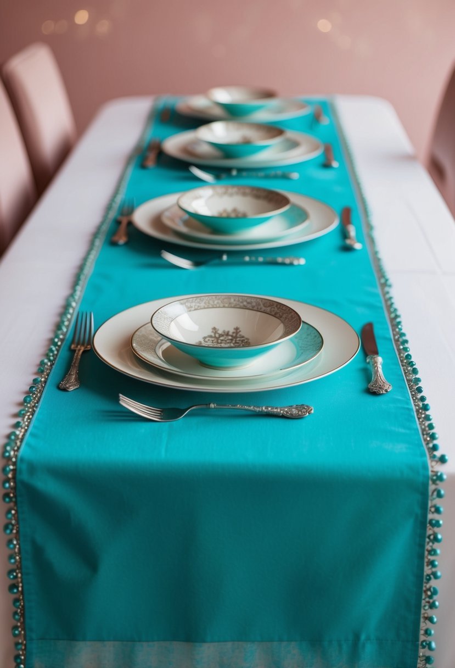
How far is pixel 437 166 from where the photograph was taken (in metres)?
2.10

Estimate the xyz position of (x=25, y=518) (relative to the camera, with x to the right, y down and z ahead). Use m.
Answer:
(-0.18, 0.17, 0.66)

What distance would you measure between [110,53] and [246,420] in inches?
114

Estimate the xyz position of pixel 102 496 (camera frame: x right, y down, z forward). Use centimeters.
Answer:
(-11, 14, 65)

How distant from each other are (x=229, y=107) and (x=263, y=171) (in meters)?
0.42

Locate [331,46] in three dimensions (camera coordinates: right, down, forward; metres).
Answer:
(0.45, -1.24, 3.18)

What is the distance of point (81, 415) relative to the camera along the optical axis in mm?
704

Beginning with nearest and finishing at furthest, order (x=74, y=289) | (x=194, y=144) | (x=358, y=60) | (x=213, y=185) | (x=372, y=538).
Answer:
(x=372, y=538), (x=74, y=289), (x=213, y=185), (x=194, y=144), (x=358, y=60)

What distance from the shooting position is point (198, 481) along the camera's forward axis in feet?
2.10

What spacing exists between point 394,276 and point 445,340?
214mm

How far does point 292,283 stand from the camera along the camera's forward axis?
1.02m

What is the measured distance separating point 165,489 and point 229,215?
65cm

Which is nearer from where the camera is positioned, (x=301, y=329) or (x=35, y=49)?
(x=301, y=329)

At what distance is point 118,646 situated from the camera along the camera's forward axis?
677 mm

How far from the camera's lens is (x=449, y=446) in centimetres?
66

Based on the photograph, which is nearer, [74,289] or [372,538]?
[372,538]

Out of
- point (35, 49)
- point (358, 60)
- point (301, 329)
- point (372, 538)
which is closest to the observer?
point (372, 538)

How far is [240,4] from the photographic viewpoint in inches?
122

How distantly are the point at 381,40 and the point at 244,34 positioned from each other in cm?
59

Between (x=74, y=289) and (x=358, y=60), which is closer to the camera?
(x=74, y=289)

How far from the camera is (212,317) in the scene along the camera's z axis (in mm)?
806

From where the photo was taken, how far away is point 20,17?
3150 millimetres

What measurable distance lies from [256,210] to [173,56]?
2.27 meters
